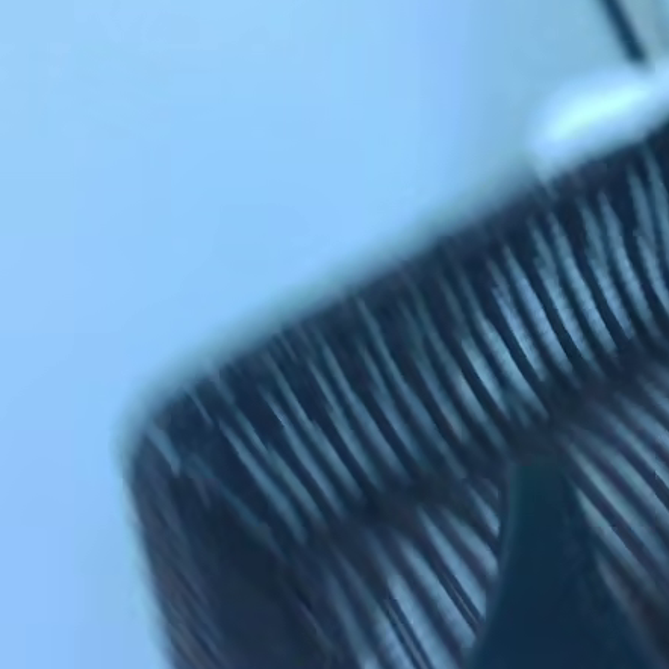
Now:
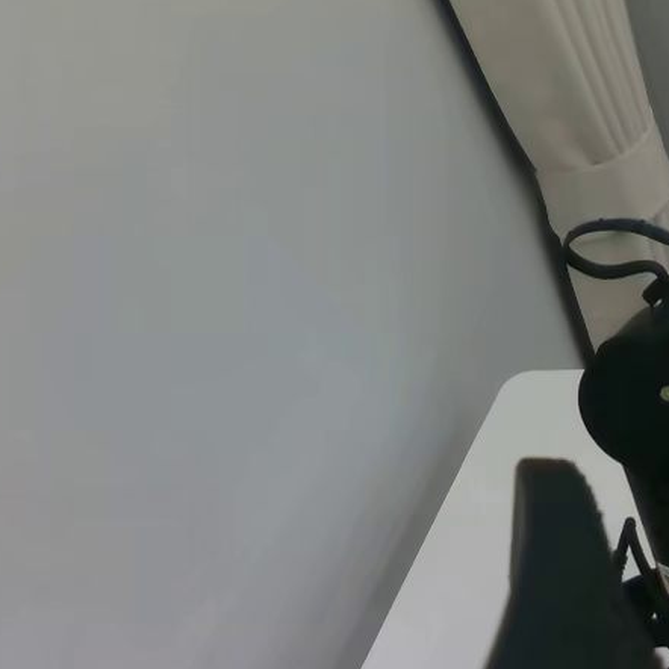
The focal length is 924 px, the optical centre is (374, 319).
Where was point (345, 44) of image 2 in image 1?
out of view
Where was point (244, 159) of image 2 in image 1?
out of view
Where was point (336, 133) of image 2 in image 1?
out of view
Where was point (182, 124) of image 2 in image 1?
out of view
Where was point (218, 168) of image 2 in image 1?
out of view
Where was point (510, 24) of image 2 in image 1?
out of view
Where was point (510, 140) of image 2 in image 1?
out of view
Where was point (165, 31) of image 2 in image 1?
out of view
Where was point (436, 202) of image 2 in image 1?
out of view
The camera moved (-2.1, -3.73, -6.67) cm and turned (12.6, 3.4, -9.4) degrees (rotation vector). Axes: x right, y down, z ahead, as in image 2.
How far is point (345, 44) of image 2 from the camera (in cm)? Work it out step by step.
In image 1: out of view, so can't triangulate
Estimated depth ≈ 80.2 cm
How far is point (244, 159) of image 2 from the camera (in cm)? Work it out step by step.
In image 1: out of view, so can't triangulate
Estimated depth ≈ 69.8 cm
